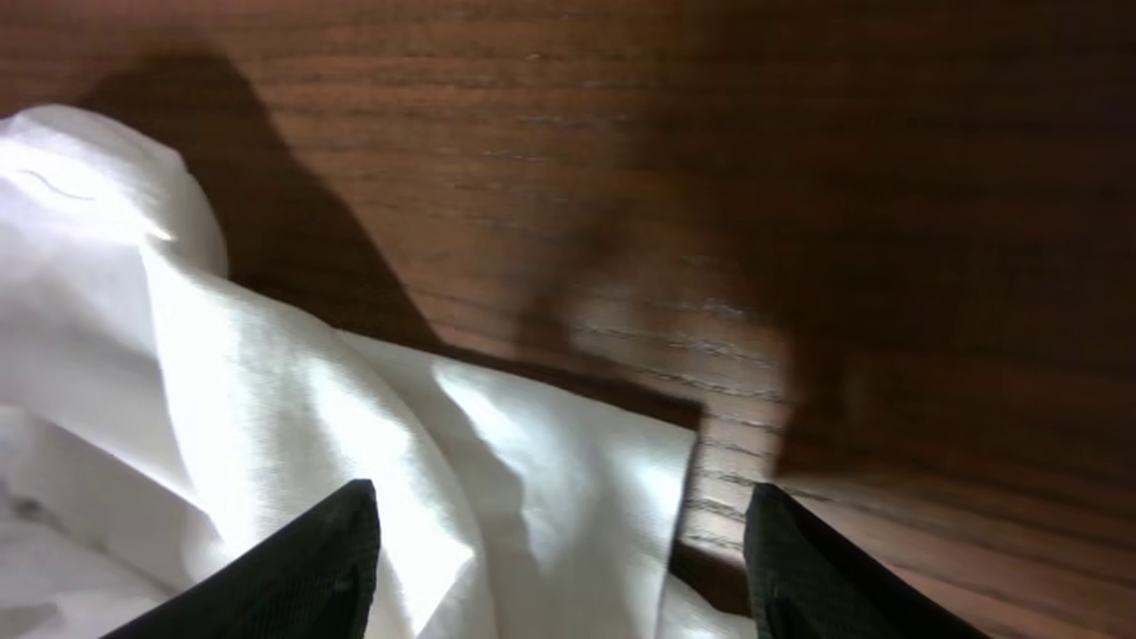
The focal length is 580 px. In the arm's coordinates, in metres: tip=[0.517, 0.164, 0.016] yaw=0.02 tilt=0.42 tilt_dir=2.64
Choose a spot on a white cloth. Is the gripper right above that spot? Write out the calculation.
White cloth: pixel (203, 409)
Where the gripper would land: (596, 478)
Error right in the picture: about -0.075 m
Error up in the picture: about 0.011 m
Picture right, in the arm's axes = (cos(yaw), sin(yaw)) = (cos(0.02), sin(0.02)) = (1.000, 0.020)
Picture up, in the arm's axes = (-sin(yaw), cos(yaw)) = (-0.020, 1.000)
Move = error right * picture right + error up * picture up = -0.075 * (1.000, 0.020) + 0.011 * (-0.020, 1.000) = (-0.075, 0.009) m
Target = tip + move = (0.517, 0.164) + (-0.075, 0.009) = (0.442, 0.173) m
Length of the move = sqrt((-0.075)^2 + 0.009^2) = 0.076 m
Lined up (within 0.02 m)? 0.076 >= 0.02, so no
